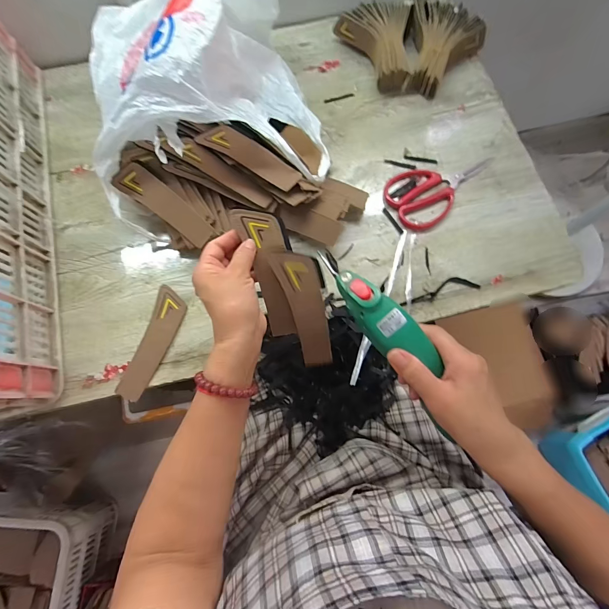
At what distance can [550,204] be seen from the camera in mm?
505

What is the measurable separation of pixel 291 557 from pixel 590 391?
40.46 inches

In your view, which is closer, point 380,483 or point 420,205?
point 380,483

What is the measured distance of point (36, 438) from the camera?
2.317ft

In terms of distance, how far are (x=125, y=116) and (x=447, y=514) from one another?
525mm

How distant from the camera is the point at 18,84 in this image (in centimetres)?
51.8

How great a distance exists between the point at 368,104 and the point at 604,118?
48.01 inches

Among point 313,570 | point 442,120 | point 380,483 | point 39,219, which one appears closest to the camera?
point 313,570

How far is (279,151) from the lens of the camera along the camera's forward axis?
0.428m

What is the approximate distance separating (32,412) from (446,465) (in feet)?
1.789

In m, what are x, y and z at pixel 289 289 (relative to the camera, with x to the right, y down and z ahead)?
(-0.017, -0.017, 0.370)

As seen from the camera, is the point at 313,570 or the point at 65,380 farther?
the point at 65,380

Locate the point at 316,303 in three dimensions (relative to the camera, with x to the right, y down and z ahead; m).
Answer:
(0.014, -0.001, 0.382)

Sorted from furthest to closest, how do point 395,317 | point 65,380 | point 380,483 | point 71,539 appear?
point 71,539
point 65,380
point 380,483
point 395,317

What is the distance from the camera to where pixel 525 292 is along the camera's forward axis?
0.463 m

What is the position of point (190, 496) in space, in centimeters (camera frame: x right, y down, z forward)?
(-9.9, 16.6, 28.1)

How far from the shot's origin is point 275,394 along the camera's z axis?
43.9 cm

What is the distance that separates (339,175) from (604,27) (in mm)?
1798

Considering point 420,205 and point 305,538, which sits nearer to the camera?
point 305,538

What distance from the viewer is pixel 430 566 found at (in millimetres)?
202

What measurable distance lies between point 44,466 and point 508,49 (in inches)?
101.53

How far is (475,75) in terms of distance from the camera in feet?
1.922

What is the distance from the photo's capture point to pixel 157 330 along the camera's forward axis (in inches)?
17.70
